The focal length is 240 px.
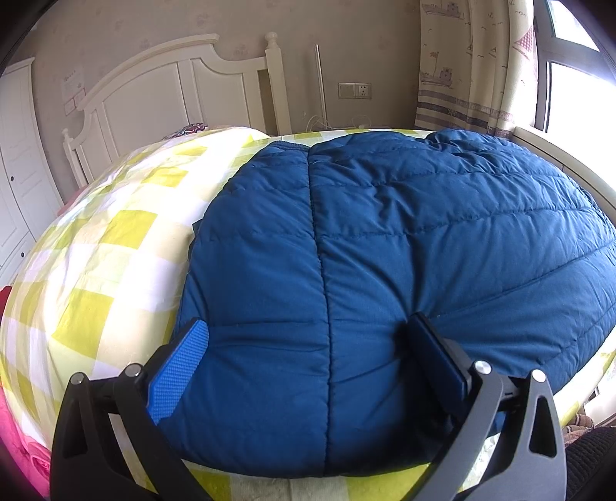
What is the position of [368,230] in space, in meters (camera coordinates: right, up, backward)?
(0.035, 0.013, -0.131)

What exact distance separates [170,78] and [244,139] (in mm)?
908

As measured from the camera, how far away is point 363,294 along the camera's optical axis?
4.38 inches

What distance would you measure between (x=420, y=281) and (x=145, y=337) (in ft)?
0.592

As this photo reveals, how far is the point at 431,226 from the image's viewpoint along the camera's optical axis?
126mm

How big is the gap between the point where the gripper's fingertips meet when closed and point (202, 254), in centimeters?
7.3

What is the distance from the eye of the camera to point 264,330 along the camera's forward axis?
104mm

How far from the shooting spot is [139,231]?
0.193m

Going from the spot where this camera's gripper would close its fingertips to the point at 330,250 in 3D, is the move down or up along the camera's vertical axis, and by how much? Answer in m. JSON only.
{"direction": "up", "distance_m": 0.037}

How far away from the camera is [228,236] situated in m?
0.138

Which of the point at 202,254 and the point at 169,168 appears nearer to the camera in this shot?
the point at 202,254

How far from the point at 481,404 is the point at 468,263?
86 mm

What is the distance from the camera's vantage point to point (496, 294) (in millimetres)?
99

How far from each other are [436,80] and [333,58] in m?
0.497

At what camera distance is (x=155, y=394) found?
2.24 inches

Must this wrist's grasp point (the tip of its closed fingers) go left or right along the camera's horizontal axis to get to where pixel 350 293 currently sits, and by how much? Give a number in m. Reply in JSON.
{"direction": "right", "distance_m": 0.021}

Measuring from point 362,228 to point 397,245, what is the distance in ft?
0.073

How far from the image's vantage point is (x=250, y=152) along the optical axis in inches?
16.55

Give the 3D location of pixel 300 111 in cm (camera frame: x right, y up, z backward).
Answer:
(-2.8, 71.0, -102.6)

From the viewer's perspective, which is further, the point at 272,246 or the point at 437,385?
the point at 272,246

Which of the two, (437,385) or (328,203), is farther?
(328,203)

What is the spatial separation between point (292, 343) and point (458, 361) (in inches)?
2.73

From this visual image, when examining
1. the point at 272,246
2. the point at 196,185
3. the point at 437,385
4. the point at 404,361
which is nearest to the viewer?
the point at 437,385

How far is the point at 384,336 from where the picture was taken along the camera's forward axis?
0.333ft

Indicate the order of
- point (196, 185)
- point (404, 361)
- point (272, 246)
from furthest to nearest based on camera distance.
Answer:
point (196, 185) → point (272, 246) → point (404, 361)

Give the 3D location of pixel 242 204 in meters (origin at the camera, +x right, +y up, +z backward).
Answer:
(-0.043, 0.033, -0.153)

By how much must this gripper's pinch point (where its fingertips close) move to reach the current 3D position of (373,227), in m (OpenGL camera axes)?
(0.039, 0.050, -0.002)
